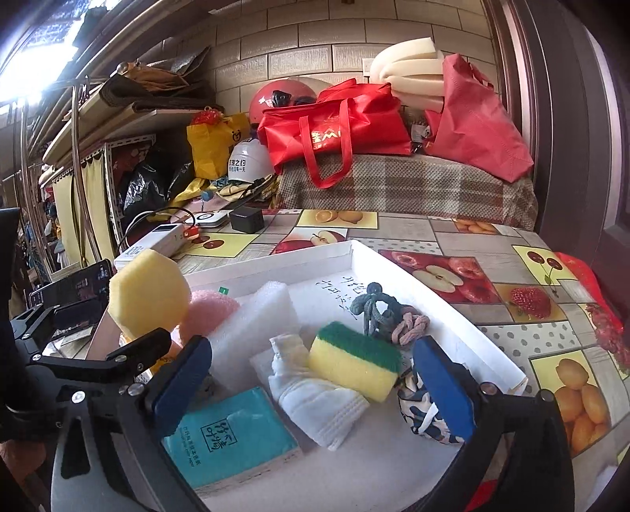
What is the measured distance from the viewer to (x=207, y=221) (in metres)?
0.485

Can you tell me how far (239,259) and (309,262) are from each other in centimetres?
12.9

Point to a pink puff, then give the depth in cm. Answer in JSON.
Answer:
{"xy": [209, 310], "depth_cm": 18.0}

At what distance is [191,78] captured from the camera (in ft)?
2.410

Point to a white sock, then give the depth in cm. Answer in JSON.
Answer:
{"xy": [319, 397], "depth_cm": 12.5}

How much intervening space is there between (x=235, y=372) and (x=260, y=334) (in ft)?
0.105

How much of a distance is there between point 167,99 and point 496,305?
3.457ft

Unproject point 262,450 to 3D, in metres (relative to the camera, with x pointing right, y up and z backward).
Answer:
(-0.026, -0.096, -0.098)

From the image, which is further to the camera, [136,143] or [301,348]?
[136,143]

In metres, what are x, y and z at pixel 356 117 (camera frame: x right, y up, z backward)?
(0.107, 0.362, -0.503)

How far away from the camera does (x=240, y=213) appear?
45.1 cm

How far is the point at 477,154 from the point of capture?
1.435ft

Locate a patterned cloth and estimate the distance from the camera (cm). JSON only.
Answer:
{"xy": [417, 409], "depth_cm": 12.2}

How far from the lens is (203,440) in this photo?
9.9 centimetres

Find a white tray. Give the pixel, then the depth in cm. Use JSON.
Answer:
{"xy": [469, 329], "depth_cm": 14.7}

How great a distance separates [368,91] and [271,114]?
0.912ft

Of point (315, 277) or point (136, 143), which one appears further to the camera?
point (136, 143)

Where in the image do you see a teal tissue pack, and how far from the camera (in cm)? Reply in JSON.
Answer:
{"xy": [232, 437], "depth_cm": 10.4}

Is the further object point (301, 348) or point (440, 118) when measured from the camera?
point (440, 118)

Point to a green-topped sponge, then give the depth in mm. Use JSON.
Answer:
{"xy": [353, 361], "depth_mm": 145}

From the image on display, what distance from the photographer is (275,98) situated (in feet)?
2.038

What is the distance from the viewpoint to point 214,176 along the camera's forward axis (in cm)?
80.1

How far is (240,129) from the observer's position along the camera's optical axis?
30.87 inches
